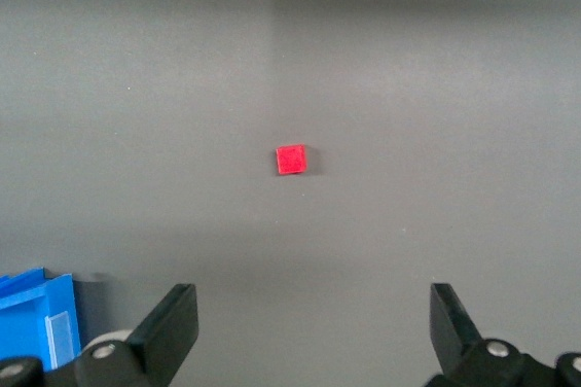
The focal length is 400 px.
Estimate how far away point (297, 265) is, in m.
0.601
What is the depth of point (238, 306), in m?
0.610
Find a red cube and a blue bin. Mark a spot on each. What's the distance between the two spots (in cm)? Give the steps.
Red cube: pixel (291, 156), depth ~ 58.2 cm
Blue bin: pixel (37, 305), depth ~ 60.4 cm
Gap across the image ~ 45.3 cm
Depth gap = 60.4 - 58.2 = 2.2 cm
Straight-line distance = sqrt(gap across the image**2 + depth gap**2) = sqrt(45.3**2 + 2.2**2) = 45.4 cm
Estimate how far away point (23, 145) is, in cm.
60.0
